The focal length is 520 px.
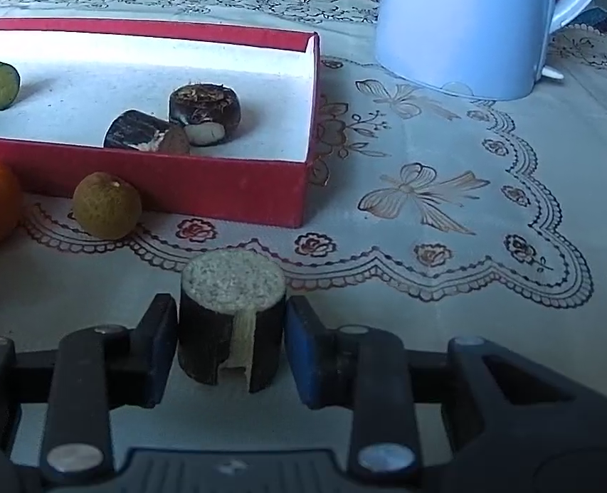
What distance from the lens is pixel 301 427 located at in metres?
0.159

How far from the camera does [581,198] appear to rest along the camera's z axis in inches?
11.27

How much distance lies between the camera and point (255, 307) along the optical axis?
13.4 centimetres

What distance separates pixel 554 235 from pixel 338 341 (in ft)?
0.647

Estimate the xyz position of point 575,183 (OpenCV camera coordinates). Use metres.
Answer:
(0.171, -0.033, 0.299)

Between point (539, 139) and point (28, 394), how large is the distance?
352mm

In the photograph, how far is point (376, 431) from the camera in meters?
0.068

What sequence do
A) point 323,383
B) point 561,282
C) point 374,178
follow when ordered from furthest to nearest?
point 374,178 → point 561,282 → point 323,383

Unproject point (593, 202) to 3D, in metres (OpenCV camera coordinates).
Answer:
(0.175, -0.021, 0.285)

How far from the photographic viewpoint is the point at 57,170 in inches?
8.78

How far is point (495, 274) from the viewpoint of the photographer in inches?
8.85

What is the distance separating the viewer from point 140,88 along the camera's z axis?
0.340 meters

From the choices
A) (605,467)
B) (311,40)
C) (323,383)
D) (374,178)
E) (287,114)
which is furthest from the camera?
(311,40)

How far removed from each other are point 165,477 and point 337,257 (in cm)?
17.6

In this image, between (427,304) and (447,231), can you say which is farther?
(447,231)

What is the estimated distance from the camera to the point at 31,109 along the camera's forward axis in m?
0.306

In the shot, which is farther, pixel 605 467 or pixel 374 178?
pixel 374 178

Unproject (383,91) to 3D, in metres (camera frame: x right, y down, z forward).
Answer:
(0.060, -0.112, 0.376)

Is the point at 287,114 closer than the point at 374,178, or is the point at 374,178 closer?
the point at 374,178

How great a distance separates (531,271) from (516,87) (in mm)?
236

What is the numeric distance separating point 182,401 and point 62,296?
73mm

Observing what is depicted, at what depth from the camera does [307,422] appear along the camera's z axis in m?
0.160

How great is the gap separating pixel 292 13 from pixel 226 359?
0.498 m
